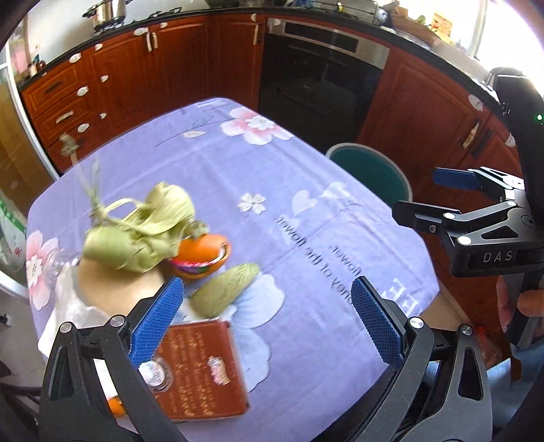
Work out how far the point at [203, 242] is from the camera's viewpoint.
The depth of the point at [203, 242] is 20.4 centimetres.
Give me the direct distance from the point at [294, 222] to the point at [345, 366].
The distance separating the point at [294, 222] and the point at [345, 366] is roughly 19.5 centimetres.
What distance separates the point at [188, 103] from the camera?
From where the picture was taken, the point at [188, 103] is about 124.4 centimetres away.
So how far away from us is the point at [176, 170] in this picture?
The z-distance from the camera to the point at [176, 170] is 31.5 centimetres.
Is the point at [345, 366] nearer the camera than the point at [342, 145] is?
yes
